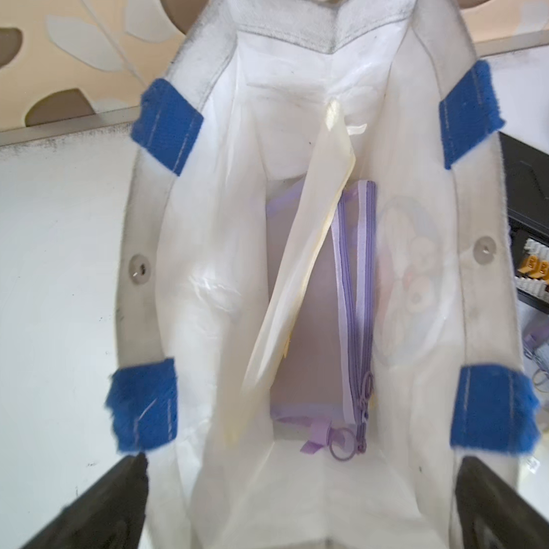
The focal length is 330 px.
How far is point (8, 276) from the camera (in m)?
0.402
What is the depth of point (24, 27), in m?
0.336
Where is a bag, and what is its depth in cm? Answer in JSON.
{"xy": [290, 72], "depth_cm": 22.5}
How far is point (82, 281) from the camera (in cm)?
39.7
